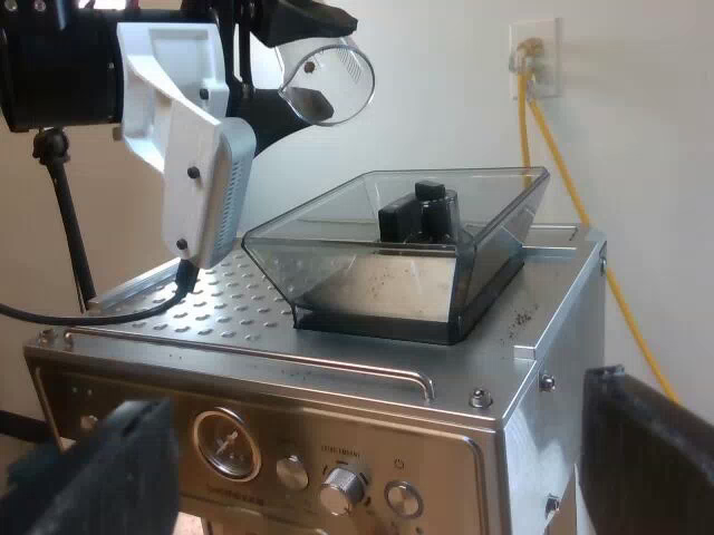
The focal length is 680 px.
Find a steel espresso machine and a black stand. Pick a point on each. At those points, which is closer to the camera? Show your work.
Steel espresso machine: pixel (370, 373), depth ≈ 31.4 cm
Black stand: pixel (50, 144), depth ≈ 130.3 cm
Compare the depths: 31.4 < 130.3
Answer: steel espresso machine
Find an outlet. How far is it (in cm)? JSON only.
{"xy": [547, 80], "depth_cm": 107.7}
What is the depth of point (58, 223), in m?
1.677
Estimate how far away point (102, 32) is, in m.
0.328
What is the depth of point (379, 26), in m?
1.157
